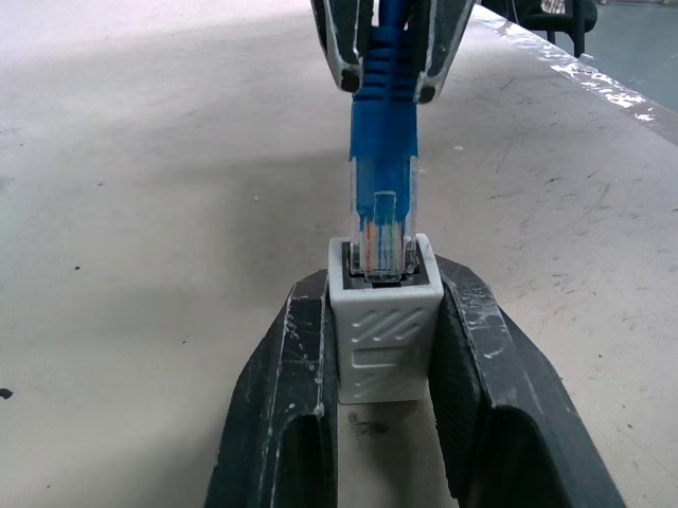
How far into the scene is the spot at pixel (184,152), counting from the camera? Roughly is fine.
Roughly 17 centimeters.

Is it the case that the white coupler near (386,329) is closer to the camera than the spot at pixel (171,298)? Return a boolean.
True

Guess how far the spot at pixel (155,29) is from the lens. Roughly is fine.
Roughly 29 centimeters.

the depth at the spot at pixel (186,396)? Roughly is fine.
Roughly 9 centimeters.

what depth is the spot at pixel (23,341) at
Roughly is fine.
Roughly 11 centimeters.

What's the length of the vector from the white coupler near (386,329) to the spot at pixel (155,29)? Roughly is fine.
Roughly 30 centimeters.

